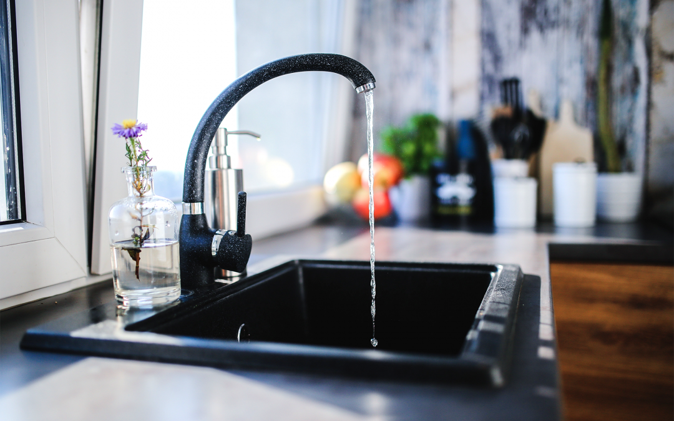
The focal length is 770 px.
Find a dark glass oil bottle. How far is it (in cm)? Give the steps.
Location: (463, 180)
Opposite edges: (457, 224), (468, 120)
Size in pixels = sqrt((468 - 457)**2 + (224 - 120)**2) = 105 px
True size ~ 21.3 cm
Depth = focal length * true size / size in pixels = 770 * 21.3 / 105 = 156.2 cm
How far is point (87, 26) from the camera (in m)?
0.972
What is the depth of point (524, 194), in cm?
145.1
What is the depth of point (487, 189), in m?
1.564
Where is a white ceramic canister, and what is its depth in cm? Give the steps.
Location: (574, 194)
Opposite edges: (574, 162), (575, 226)
Size in pixels = sqrt((575 - 574)**2 + (226 - 162)**2) = 64 px
True size ~ 12.0 cm
Depth = focal length * true size / size in pixels = 770 * 12.0 / 64 = 144.4 cm
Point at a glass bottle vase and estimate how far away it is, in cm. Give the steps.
Location: (143, 243)
Opposite edges: (140, 166), (148, 305)
Size in pixels = sqrt((148 - 140)**2 + (305 - 166)**2) = 139 px
True size ~ 15.4 cm
Depth = focal length * true size / size in pixels = 770 * 15.4 / 139 = 85.3 cm
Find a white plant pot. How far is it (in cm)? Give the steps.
Location: (618, 196)
Opposite edges: (616, 221), (620, 173)
Size in pixels = sqrt((620 - 616)**2 + (221 - 173)**2) = 48 px
True size ~ 9.5 cm
Depth = focal length * true size / size in pixels = 770 * 9.5 / 48 = 152.4 cm
